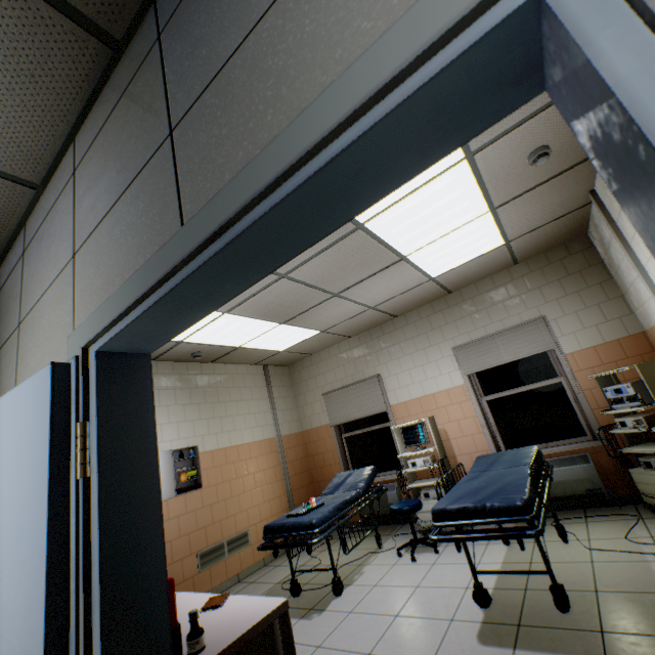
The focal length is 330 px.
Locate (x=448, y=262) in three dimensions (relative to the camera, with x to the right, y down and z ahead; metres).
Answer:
(1.57, -0.84, 4.23)

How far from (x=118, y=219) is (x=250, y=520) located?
529 cm

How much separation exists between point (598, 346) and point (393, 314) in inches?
111

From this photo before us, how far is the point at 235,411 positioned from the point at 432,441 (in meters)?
3.37

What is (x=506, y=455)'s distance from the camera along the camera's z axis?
3.92 metres

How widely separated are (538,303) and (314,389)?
4246 millimetres

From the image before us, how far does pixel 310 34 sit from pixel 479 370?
4988mm

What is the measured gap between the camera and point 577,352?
14.3 ft

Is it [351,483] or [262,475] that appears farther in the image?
[262,475]

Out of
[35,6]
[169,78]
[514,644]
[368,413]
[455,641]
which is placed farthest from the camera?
[368,413]

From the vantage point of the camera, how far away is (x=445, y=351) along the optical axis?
536 cm

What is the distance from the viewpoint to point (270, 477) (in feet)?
19.1

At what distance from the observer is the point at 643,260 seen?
9.93 feet

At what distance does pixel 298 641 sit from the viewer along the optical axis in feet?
9.44

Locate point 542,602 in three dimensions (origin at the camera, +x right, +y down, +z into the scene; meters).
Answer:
(1.68, 2.14, 2.55)

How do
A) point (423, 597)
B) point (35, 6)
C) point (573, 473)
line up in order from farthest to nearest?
point (573, 473) → point (423, 597) → point (35, 6)

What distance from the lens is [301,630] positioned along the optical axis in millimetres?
3025

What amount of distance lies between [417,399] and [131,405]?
495 cm

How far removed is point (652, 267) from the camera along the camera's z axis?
290cm

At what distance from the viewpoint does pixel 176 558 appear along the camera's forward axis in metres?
4.20

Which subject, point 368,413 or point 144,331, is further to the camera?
point 368,413

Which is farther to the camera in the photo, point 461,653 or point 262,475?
point 262,475

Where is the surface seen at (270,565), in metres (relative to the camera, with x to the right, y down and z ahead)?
(-0.87, 3.66, 5.04)
